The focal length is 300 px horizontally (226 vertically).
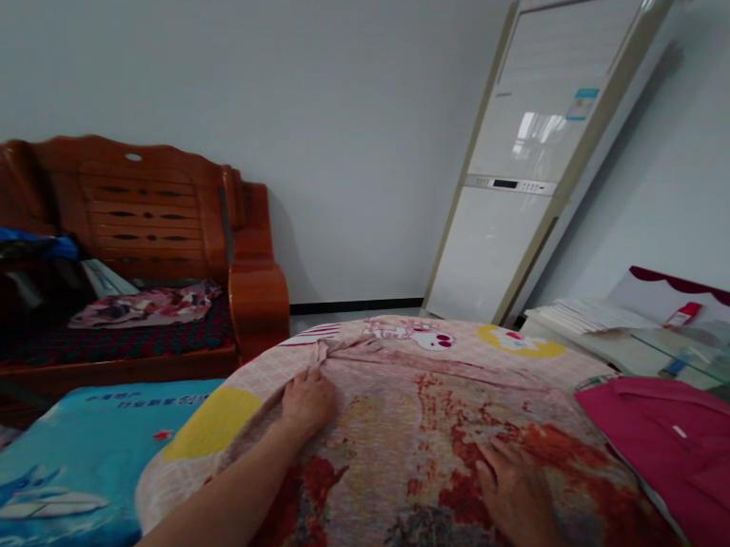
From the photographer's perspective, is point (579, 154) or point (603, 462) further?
point (579, 154)

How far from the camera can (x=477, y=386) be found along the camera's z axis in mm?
505

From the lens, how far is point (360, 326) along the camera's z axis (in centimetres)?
74.8

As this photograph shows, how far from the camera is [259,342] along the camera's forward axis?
88.5 cm

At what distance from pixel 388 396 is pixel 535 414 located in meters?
0.260

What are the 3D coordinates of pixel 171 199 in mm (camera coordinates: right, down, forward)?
(-682, -333, 1219)

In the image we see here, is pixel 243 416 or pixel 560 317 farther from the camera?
pixel 560 317

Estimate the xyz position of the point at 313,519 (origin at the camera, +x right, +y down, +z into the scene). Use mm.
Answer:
(-57, 353, 281)

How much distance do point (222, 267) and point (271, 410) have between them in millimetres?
950

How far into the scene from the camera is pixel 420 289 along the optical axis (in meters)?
1.714

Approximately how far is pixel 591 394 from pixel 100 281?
1463mm

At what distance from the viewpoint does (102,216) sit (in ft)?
3.831

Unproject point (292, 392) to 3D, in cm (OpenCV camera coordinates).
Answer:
(-11.0, 24.1, 43.8)

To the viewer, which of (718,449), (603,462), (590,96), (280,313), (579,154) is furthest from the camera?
(579,154)

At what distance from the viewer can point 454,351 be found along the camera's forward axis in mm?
652

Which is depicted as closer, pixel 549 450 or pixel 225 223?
pixel 549 450

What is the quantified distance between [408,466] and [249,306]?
64.8 cm

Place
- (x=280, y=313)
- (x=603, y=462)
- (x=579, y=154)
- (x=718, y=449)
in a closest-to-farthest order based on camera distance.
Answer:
(x=718, y=449) < (x=603, y=462) < (x=280, y=313) < (x=579, y=154)

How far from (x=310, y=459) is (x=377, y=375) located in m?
0.212

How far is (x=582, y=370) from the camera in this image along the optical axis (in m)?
0.600

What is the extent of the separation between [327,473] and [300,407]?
4.39 inches

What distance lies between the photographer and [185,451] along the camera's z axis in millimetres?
367

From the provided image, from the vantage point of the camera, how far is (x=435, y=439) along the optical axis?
387 mm
